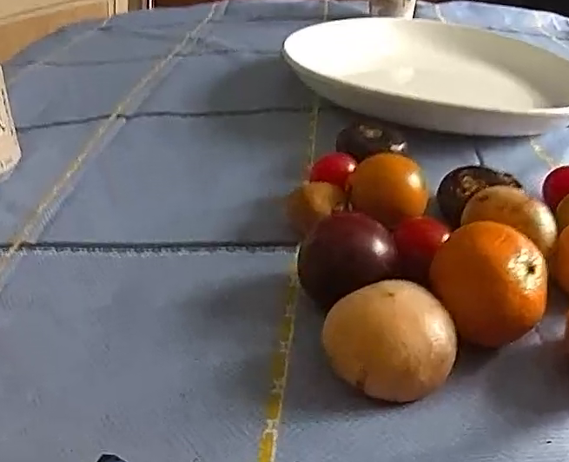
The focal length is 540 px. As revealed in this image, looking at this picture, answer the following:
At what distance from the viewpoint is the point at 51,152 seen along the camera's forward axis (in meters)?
0.365

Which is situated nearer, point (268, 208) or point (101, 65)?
point (268, 208)

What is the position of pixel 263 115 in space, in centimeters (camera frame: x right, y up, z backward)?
(-1.6, 8.5, -38.7)

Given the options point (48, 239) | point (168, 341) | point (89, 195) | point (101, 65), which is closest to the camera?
point (168, 341)

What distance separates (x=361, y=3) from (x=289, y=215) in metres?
0.582

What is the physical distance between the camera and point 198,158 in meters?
0.338

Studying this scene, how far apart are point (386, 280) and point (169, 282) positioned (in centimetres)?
9.7

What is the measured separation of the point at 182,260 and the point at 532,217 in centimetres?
15.9

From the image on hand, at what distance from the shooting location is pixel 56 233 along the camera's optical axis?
0.278 m

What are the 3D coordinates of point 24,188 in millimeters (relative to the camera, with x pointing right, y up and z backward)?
(-172, 33, -324)

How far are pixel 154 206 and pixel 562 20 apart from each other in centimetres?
71.1

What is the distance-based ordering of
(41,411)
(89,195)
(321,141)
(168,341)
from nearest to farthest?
(41,411)
(168,341)
(89,195)
(321,141)

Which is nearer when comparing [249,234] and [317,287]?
[317,287]

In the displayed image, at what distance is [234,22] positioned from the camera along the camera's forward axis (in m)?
0.657

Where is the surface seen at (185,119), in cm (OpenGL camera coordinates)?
(-7.5, 8.4, -39.1)

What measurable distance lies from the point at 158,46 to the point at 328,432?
52.4 centimetres

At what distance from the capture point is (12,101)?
1.504 ft

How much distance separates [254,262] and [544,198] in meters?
0.165

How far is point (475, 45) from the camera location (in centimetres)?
48.9

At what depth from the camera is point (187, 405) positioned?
6.93 inches

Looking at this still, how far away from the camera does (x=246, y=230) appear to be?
26.9 cm

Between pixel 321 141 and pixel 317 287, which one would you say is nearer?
pixel 317 287

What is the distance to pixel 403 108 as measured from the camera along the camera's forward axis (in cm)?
32.0
